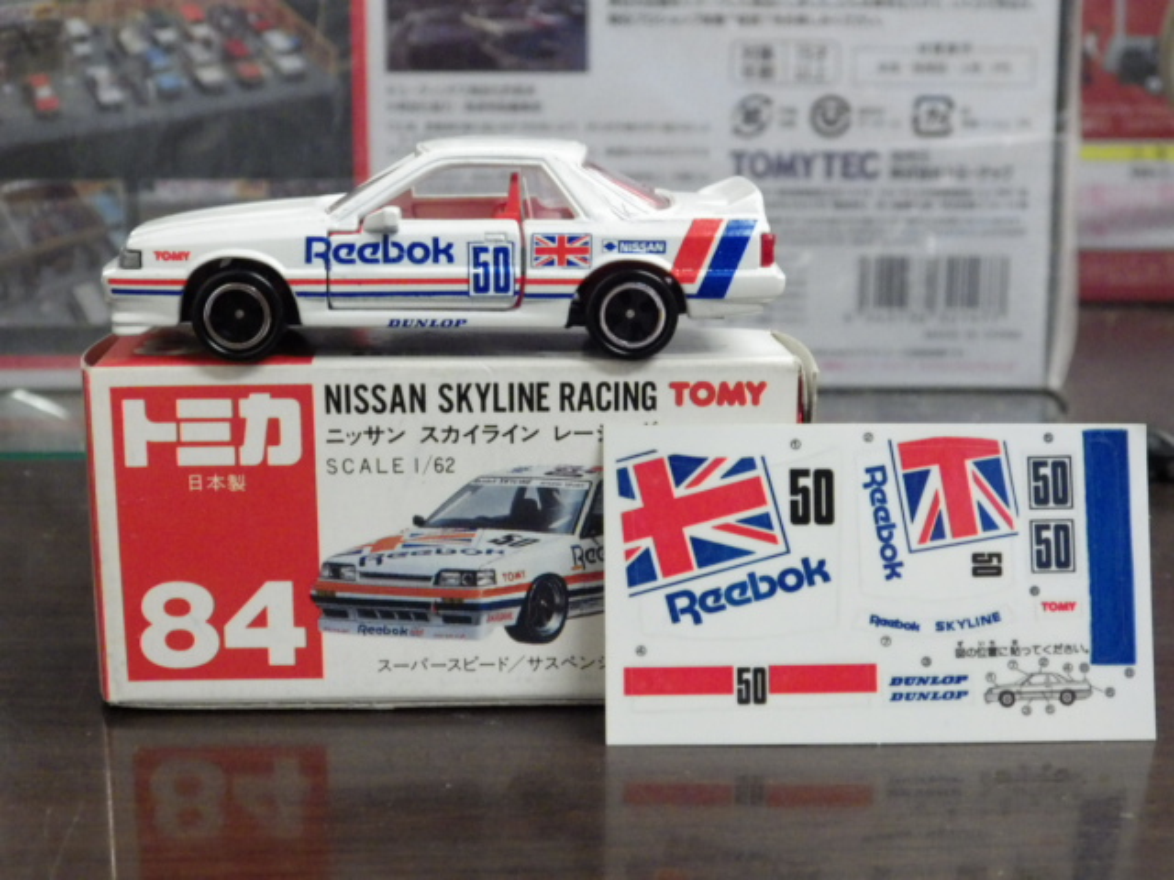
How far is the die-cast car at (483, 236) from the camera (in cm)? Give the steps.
Endpoints: (101, 279), (784, 270)
Actual size ~ 7.8 cm
Size in the image = sqrt((784 - 101)**2 + (279 - 270)**2) = 683 px
Focal length ~ 2000 px
Distance = focal length * actual size / size in the image = 2000 * 7.8 / 683 = 22.8 cm
